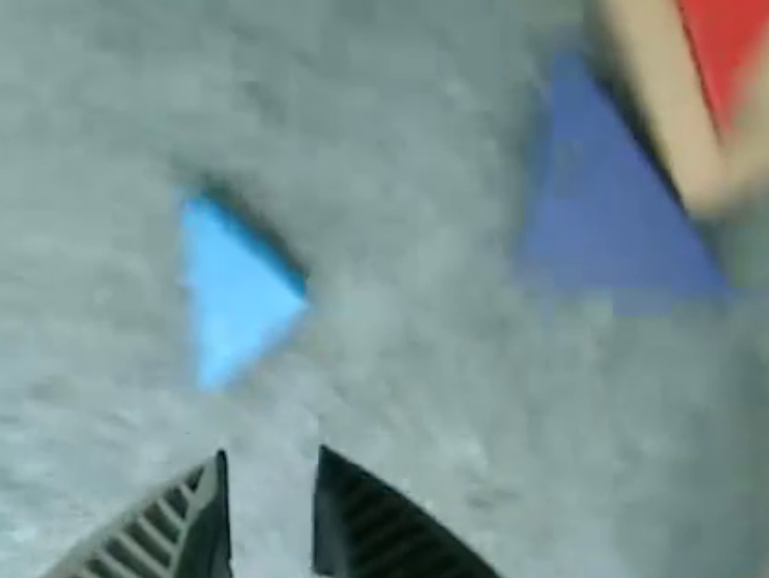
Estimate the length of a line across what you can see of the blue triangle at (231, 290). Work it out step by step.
Physical size ≈ 2.2 cm
Edge pixels: (192, 294), (302, 284)
Apparent size = √((302 − 192)² + (294 − 284)²) = 110 px
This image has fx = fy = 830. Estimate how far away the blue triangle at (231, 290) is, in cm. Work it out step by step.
Depth = focal length × physical size ÷ apparent size = 830 × 2.2 ÷ 110 = 16.6 cm
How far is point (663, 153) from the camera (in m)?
0.166
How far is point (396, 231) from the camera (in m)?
0.170
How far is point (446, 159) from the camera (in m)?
0.163
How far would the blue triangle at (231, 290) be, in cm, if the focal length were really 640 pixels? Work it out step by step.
Depth = focal length × physical size ÷ apparent size = 640 × 2.2 ÷ 110 = 12.8 cm
